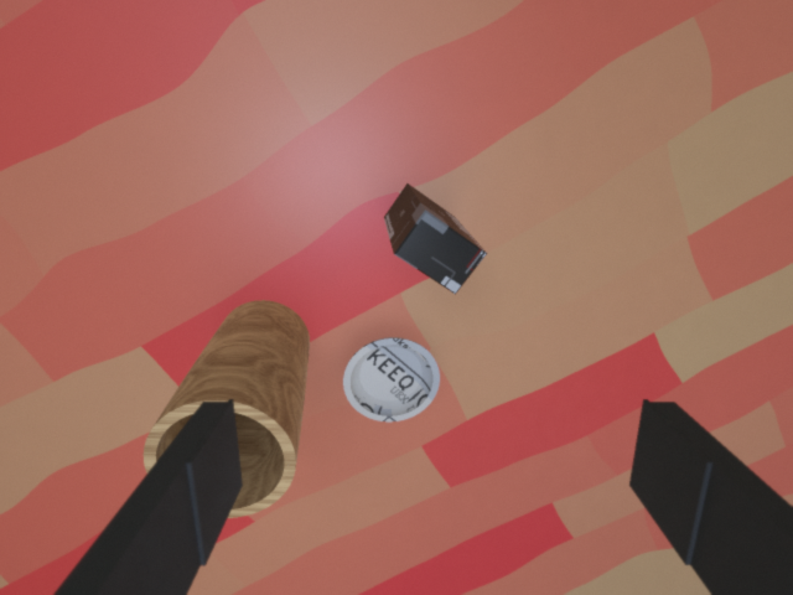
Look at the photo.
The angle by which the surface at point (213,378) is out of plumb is 1 deg.
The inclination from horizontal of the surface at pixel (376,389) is 1 deg.
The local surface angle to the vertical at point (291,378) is 1 deg.
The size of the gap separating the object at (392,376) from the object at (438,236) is 54mm.
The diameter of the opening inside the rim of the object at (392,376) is 51mm.
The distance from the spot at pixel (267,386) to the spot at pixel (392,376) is 114mm.
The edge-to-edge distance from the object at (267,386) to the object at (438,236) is 74mm.
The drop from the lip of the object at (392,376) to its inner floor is 8mm.
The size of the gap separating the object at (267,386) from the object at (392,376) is 23mm.
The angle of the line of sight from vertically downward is 23 deg.
